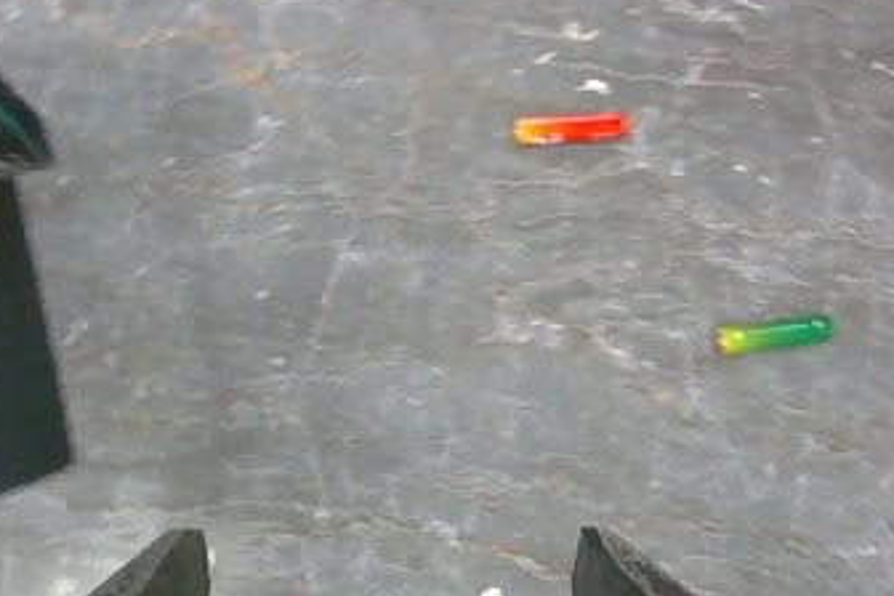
The straight-line distance between the gripper tips and the red-orange battery at x=570, y=129 is 0.286 metres.
The left/right displacement of the green battery at x=775, y=336 relative to the tool tip is 0.141 metres to the right.
The green battery at x=775, y=336 lies at roughly 0.380 metres from the camera.
